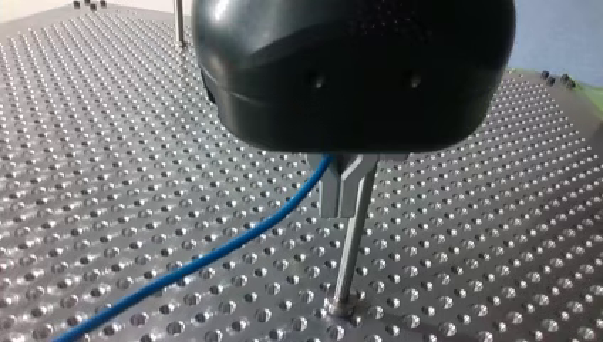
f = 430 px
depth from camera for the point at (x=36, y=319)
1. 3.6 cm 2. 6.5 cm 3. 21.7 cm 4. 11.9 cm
3.
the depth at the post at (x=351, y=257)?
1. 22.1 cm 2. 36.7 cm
1.
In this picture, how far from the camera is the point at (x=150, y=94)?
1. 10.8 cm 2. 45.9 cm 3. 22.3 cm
2.
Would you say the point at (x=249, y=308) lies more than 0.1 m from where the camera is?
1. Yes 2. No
1.
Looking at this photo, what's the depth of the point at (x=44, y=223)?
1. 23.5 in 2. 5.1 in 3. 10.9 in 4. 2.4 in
3.
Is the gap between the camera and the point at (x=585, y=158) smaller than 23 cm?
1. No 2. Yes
1.
